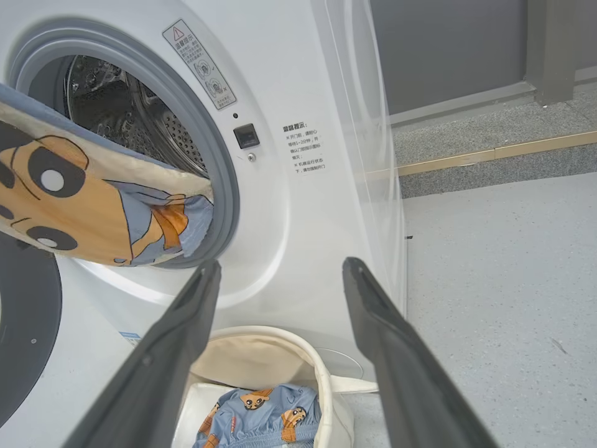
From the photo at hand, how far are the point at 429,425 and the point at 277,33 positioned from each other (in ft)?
0.84

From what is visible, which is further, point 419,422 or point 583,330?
point 583,330

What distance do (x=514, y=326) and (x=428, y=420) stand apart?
0.65 m

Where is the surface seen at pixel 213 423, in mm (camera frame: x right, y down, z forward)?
(-115, 268, 406)

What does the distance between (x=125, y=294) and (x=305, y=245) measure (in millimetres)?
398

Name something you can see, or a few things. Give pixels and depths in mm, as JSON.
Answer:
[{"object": "door", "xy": [35, 311], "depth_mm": 460}]

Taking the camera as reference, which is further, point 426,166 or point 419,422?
point 426,166

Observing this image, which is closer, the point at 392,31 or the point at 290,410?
the point at 290,410

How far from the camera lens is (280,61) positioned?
247 mm

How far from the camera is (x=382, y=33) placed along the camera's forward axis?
1.06 m

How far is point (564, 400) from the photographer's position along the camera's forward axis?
45.7 cm

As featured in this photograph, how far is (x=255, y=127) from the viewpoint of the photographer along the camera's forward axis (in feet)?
1.01

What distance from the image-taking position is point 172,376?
0.07 m

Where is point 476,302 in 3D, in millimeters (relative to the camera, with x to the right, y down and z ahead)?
(359, 158, 642)

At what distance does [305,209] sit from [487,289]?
52.7 centimetres

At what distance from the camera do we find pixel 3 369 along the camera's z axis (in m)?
0.42

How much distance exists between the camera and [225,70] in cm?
27.9

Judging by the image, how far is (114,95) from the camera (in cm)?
65.1
